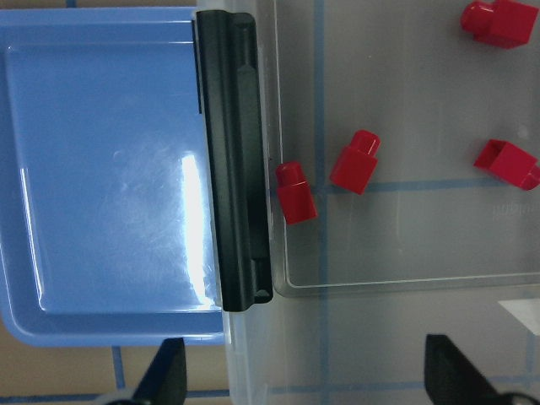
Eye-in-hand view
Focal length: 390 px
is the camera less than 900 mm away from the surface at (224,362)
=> yes
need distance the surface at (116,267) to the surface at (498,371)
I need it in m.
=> about 0.454 m
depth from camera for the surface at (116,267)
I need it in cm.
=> about 42.8 cm
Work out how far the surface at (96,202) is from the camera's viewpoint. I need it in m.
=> about 0.413 m
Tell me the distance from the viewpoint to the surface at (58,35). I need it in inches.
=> about 14.5 in
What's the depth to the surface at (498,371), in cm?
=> about 45.5 cm
